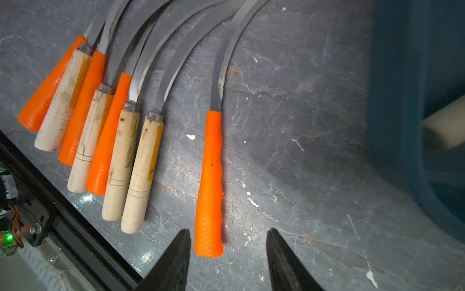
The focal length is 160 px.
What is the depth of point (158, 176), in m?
0.204
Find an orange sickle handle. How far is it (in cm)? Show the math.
Position in the image: (94, 76)
Edges: (64, 163), (101, 53)
Size in the image = sqrt((101 - 64)**2 + (163 - 53)**2) = 116 px
Real size ~ 14.2 cm
Distance = focal length * real size / size in the image = 160 * 14.2 / 116 = 19.6 cm
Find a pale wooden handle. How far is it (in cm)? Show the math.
Position in the image: (49, 138)
Edges: (45, 150), (80, 51)
Size in the image = sqrt((80 - 45)**2 + (150 - 51)**2) = 105 px
Real size ~ 12.6 cm
Distance = focal length * real size / size in the image = 160 * 12.6 / 105 = 19.2 cm
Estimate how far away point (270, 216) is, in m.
0.173
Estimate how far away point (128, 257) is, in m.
0.222
